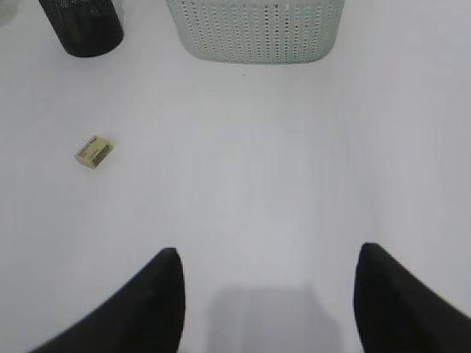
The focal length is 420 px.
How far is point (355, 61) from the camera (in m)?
0.504
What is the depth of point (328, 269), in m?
0.354
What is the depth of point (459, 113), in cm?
44.8
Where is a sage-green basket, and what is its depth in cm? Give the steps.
Location: (255, 30)
Endpoints: (178, 32), (337, 32)
Span in pixels = 337 - 178 = 159 px
Real span ~ 18.6 cm
Depth = focal length * real span / span in pixels = 420 * 18.6 / 159 = 49.1 cm
